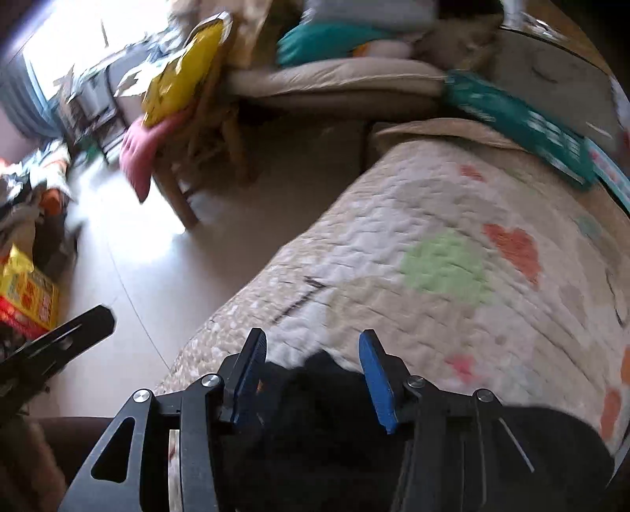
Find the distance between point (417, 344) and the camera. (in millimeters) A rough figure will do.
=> 174
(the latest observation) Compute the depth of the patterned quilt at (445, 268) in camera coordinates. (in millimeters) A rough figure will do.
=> 205
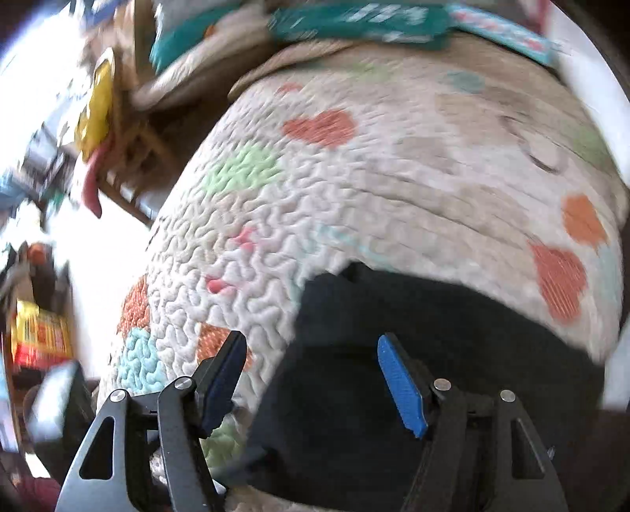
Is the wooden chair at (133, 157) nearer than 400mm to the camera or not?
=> No
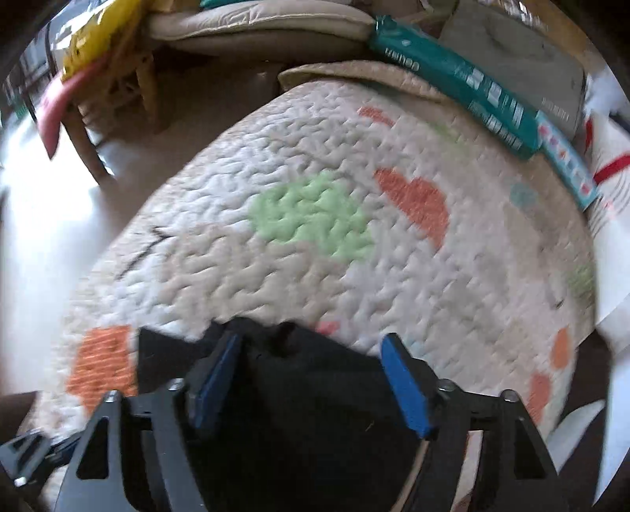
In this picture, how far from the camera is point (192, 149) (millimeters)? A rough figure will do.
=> 582
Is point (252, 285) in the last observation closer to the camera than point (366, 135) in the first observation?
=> Yes
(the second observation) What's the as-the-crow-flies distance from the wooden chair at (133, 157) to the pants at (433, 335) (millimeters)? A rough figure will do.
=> 988
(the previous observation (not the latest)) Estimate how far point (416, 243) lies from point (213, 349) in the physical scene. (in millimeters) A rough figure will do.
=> 200
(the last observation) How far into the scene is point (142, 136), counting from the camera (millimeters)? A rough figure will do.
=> 568
